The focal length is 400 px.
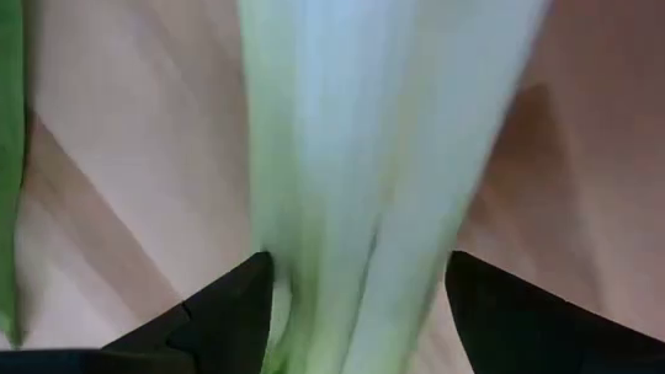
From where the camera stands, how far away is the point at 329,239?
0.11 meters

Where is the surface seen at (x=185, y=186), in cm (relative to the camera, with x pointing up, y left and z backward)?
(0.0, 4.6, -12.2)

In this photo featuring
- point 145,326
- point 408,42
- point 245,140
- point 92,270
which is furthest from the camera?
point 92,270

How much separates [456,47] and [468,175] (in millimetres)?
32

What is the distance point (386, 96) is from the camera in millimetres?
97

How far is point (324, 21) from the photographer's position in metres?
0.09

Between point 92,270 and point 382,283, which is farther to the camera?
point 92,270

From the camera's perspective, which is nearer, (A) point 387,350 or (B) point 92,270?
(A) point 387,350

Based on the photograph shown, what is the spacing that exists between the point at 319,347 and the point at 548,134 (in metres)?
0.09

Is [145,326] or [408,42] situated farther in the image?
[408,42]

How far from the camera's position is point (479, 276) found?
8.9 centimetres

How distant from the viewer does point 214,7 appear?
0.10 metres

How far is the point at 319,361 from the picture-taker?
0.422ft

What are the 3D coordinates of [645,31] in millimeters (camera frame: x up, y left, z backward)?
(32, -65, -84)

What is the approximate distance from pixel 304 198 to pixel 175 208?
0.149ft

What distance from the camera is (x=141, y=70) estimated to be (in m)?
0.11

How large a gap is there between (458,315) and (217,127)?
8.1cm

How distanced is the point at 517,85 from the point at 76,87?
0.386 ft

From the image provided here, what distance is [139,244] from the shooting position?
13.7 cm

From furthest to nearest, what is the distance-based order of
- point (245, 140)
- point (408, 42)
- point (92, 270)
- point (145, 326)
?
point (92, 270)
point (245, 140)
point (408, 42)
point (145, 326)

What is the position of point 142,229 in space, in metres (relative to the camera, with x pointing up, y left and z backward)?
(-0.015, 0.065, -0.133)

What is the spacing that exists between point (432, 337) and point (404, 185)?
6.0 centimetres

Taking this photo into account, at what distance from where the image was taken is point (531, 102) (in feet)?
0.31
